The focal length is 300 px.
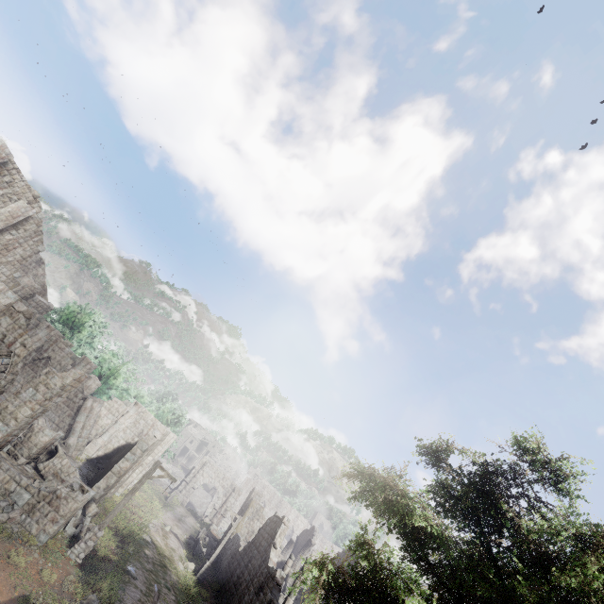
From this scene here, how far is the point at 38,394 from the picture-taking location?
14.7m

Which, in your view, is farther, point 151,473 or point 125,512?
point 125,512

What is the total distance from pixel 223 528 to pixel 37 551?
60361 mm

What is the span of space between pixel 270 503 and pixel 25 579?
232 feet

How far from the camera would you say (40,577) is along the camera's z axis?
36.8 feet

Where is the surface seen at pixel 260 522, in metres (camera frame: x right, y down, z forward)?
(-4.92, 25.84, 35.41)

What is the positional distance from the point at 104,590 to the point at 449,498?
15.3 metres

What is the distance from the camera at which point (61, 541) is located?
46.4 ft

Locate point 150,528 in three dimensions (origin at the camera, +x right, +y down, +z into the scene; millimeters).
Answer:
(-12014, 18002, 23953)

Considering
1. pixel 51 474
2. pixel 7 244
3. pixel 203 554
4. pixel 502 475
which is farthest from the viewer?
pixel 203 554

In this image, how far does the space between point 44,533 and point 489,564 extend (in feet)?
55.5

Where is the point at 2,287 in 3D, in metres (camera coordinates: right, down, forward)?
(-15.95, -0.78, 16.08)

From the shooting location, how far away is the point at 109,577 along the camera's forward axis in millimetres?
13461

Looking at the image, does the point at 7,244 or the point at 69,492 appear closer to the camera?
the point at 69,492

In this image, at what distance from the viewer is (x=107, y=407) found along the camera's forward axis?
3167cm

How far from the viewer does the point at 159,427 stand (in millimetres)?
23828

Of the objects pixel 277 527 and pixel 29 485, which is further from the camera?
pixel 277 527

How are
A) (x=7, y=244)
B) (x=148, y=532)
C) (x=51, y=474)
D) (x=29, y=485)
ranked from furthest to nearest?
(x=7, y=244)
(x=148, y=532)
(x=51, y=474)
(x=29, y=485)

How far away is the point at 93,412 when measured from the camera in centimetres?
2708

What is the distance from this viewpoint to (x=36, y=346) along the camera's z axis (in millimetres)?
27562

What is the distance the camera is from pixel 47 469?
705 inches

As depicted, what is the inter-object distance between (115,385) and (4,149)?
26.8 m

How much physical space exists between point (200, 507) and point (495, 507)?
5428 cm
